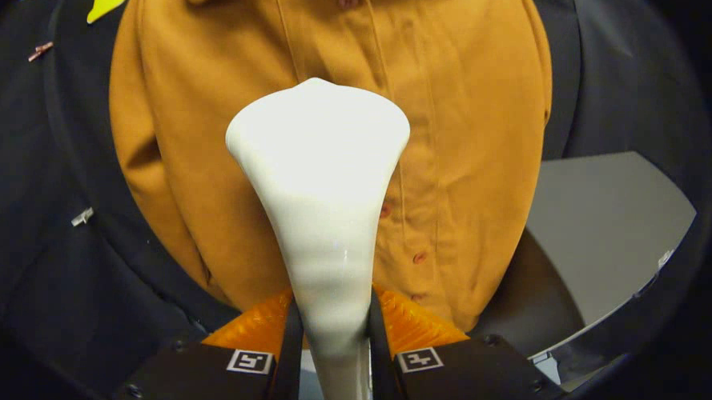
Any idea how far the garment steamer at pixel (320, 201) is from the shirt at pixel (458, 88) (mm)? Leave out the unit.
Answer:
147
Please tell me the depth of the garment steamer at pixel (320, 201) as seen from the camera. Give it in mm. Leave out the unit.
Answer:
108
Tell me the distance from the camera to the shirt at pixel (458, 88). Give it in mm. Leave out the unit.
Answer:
171
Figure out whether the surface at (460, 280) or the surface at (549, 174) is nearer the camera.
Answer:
surface at (460, 280)
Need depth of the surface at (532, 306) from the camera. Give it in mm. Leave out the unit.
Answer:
220
